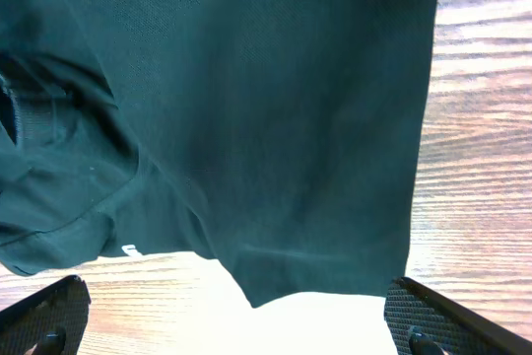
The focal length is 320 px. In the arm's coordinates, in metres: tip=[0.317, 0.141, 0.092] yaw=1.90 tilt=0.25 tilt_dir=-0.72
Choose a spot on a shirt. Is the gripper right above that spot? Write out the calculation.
Shirt: pixel (249, 128)
Going straight down, the gripper lands at: (272, 160)
Offset right in the image ≈ -0.013 m
Offset up in the image ≈ 0.016 m
Image right, in the arm's axes = (cos(yaw), sin(yaw)) = (cos(1.90), sin(1.90)) = (-0.323, 0.946)
Image up, in the arm's axes = (-sin(yaw), cos(yaw)) = (-0.946, -0.323)
Move = offset right × image right + offset up × image up = -0.013 × (-0.323, 0.946) + 0.016 × (-0.946, -0.323) = (-0.011, -0.017) m
Target = tip + move = (0.317, 0.141) + (-0.011, -0.017) = (0.306, 0.124) m
Distance to move = √((-0.011)² + (-0.017)²) = 0.02025 m
Lined up (within 0.02 m)? 0.02025 ≥ 0.02, so no
